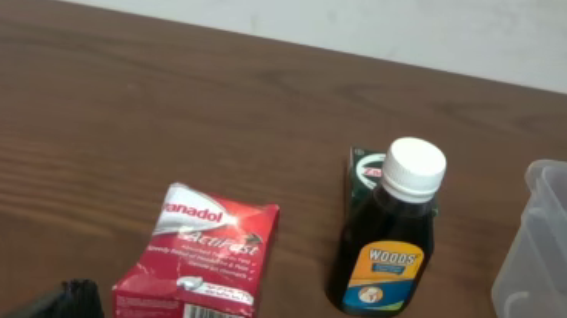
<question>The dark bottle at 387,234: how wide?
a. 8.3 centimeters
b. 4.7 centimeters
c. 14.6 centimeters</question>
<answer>b</answer>
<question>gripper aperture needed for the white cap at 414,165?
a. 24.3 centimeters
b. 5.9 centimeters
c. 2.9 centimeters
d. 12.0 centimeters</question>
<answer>c</answer>
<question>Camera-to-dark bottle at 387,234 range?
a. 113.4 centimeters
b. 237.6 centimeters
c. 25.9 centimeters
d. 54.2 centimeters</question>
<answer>c</answer>
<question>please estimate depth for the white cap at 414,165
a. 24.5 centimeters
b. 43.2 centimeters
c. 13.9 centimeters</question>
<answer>a</answer>
